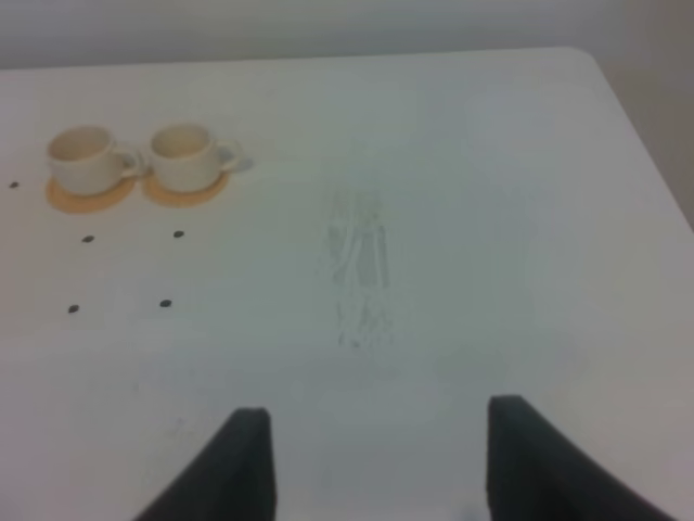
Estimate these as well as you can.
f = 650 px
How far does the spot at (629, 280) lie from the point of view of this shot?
39.8 centimetres
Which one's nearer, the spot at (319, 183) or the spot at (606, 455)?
the spot at (606, 455)
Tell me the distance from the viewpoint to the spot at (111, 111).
55.9 centimetres
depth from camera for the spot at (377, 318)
38.2 centimetres
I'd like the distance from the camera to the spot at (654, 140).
75.6 centimetres
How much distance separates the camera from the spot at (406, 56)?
60.6 centimetres
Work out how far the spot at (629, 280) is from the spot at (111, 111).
42.7 centimetres
